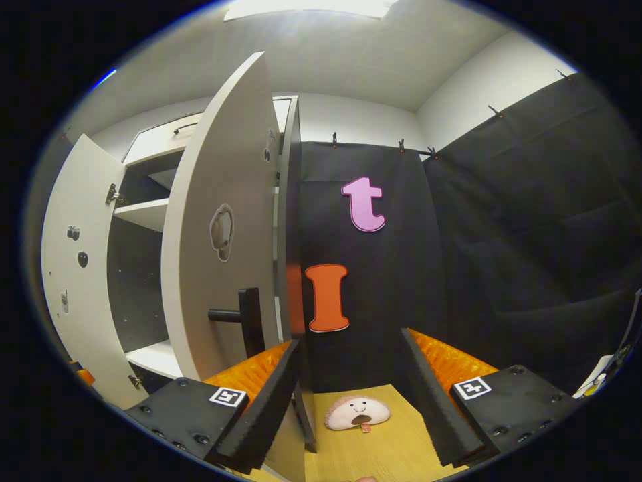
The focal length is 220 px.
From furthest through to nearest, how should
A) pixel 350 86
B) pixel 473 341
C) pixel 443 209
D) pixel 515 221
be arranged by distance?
1. pixel 350 86
2. pixel 443 209
3. pixel 473 341
4. pixel 515 221

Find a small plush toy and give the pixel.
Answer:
(357, 411)

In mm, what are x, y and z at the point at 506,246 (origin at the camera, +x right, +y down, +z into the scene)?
(685, 19, 573)

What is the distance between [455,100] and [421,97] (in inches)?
20.61

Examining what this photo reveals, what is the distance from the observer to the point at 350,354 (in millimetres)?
784

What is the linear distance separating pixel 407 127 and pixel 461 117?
1.850 feet

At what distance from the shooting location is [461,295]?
758 mm

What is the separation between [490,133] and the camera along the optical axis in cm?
56.1

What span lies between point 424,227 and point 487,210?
1.008 feet

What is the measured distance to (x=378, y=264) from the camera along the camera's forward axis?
2.792 ft

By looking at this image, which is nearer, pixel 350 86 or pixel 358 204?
pixel 358 204

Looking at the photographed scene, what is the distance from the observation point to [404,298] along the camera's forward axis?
82.3cm

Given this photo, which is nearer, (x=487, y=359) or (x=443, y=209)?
(x=487, y=359)

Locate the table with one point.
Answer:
(380,448)

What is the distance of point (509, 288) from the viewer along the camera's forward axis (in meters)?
0.543

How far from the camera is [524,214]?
1.576 feet

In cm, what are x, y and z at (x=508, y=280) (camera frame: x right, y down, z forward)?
(68.8, 16.5, 55.2)

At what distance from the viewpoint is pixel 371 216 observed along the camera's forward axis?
2.909ft

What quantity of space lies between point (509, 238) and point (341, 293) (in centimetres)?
71.2
